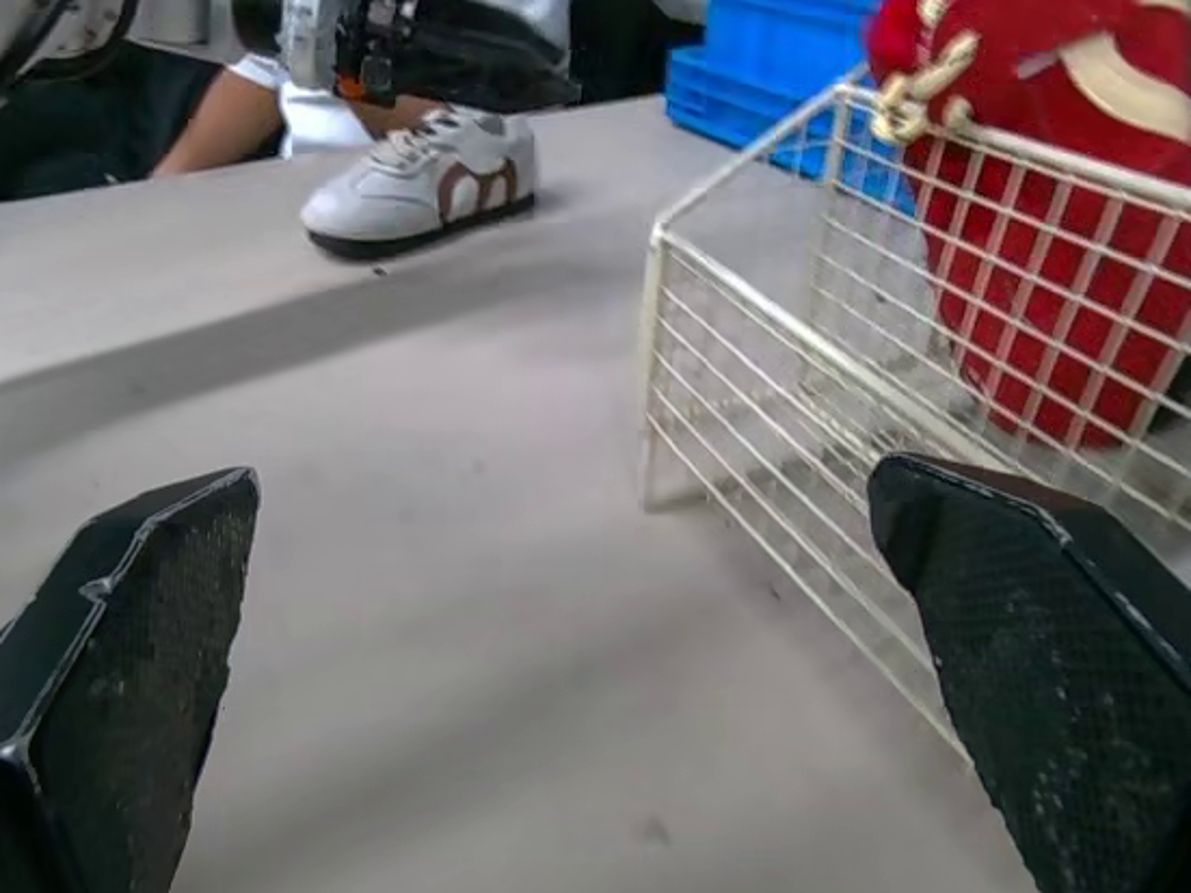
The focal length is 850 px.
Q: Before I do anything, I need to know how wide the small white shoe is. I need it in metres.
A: 0.067 m
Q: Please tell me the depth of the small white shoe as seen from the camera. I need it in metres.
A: 0.492 m
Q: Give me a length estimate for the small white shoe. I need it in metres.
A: 0.151 m
